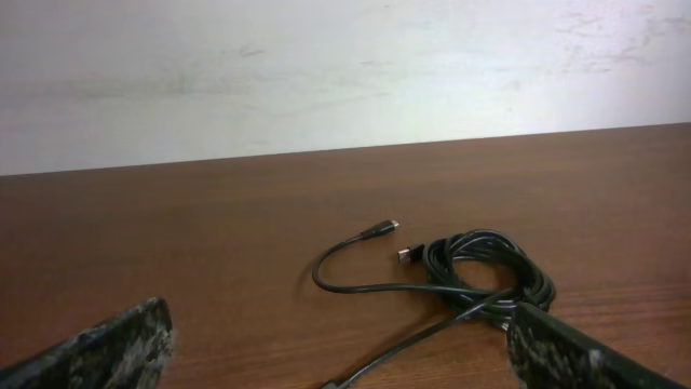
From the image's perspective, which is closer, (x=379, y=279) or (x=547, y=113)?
(x=379, y=279)

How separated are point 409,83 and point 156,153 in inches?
17.67

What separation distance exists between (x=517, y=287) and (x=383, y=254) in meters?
0.135

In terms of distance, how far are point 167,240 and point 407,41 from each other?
0.457 meters

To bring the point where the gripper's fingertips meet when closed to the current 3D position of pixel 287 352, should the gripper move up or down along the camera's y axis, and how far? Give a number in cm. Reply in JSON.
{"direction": "down", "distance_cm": 9.2}

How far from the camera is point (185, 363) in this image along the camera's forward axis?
0.894ft

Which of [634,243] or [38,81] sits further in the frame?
[38,81]

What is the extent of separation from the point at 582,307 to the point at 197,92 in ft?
1.892

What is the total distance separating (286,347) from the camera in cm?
28.4

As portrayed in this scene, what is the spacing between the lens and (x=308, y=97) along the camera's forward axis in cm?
58.4

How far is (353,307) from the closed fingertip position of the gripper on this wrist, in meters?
0.233

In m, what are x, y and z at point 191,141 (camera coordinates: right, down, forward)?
(-0.264, -0.092, 0.593)

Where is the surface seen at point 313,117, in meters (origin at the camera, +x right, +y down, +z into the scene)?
(-0.058, -0.134, 0.602)

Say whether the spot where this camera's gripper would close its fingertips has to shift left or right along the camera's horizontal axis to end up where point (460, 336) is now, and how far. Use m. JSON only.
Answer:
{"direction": "right", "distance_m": 0.094}

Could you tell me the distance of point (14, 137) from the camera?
21.70 inches

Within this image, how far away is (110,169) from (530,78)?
747 mm

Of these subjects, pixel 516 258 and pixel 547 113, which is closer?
pixel 516 258

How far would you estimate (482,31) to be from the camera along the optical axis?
57.3cm

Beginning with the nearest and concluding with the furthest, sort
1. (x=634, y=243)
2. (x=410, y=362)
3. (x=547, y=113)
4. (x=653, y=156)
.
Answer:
1. (x=410, y=362)
2. (x=634, y=243)
3. (x=653, y=156)
4. (x=547, y=113)

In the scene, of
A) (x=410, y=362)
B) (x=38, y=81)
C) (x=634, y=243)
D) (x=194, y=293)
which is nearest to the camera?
(x=410, y=362)

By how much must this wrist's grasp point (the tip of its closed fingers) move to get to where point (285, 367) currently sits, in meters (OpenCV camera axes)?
(-0.046, 0.099, 0.173)

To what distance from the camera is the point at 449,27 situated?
563mm

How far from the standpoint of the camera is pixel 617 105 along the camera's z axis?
2.210 feet

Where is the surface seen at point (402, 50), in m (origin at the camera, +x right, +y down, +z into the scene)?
(0.089, -0.236, 0.569)

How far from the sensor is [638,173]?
1.735 feet

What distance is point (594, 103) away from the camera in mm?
664

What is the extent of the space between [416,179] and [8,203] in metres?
0.590
